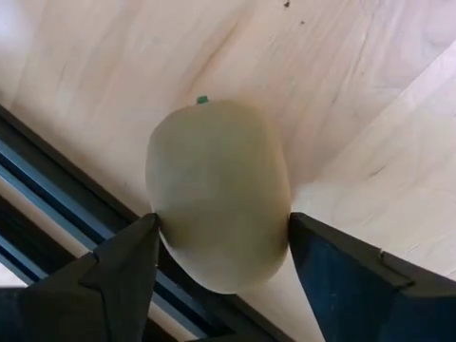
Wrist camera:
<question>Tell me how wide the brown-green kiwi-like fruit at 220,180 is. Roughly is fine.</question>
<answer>0.05 m.</answer>
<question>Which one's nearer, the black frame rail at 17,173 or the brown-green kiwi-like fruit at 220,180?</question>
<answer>The brown-green kiwi-like fruit.</answer>
